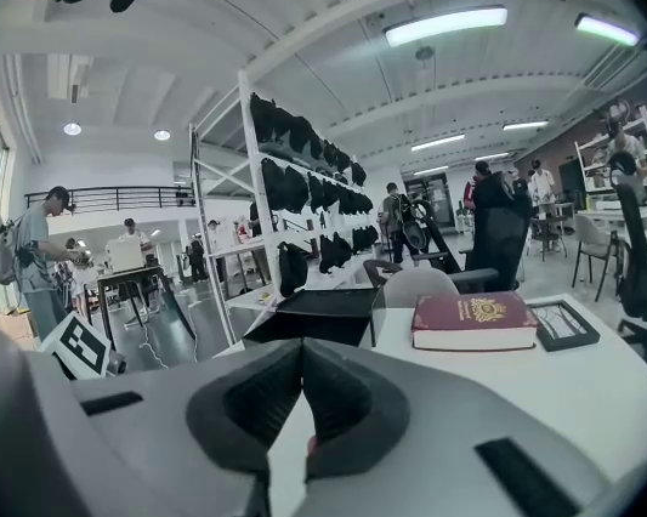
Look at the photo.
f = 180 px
Query: How far does the surface at (231, 86) lie from the point of view of this shot in m? Round it.
Result: 1.3
Query: Where along the depth axis is the surface at (444, 183), counting from the camera in m? Round it.
Result: 4.4
Query: What's the camera depth reading for the surface at (300, 305) in m? Round it.
Result: 0.4
Query: How far is the surface at (351, 137) beyond the surface at (245, 155) as seen from the camera in m? Round it.
Result: 1.9
Query: Compared with the surface at (345, 175), is the surface at (334, 232) closer to the camera? Write 1 for yes and 0 for no.
Result: 1
